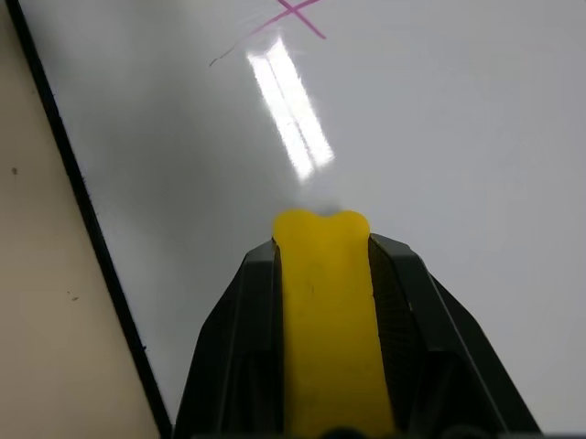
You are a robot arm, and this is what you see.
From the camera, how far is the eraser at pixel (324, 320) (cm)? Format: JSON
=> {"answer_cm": 8.4}
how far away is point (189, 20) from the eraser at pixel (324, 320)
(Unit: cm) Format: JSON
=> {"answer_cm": 12.5}
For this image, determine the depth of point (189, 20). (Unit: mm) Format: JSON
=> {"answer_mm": 140}
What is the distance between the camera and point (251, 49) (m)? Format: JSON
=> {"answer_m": 0.138}
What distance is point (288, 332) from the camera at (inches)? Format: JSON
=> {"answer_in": 3.2}
